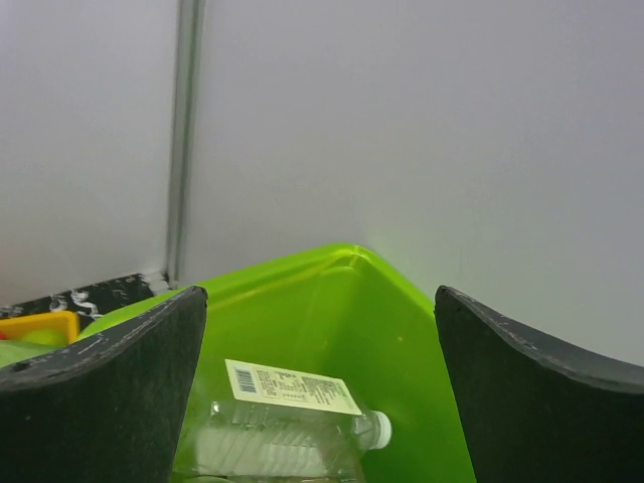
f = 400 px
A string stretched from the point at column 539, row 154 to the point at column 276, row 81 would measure 32.8 cm.
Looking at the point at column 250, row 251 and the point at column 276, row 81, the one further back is the point at column 250, row 251.
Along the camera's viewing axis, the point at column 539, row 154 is 29.2 cm out.
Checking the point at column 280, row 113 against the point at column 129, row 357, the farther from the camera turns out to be the point at column 280, row 113.
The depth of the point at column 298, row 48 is 45.1 cm.
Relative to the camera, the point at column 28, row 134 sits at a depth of 54.1 cm.
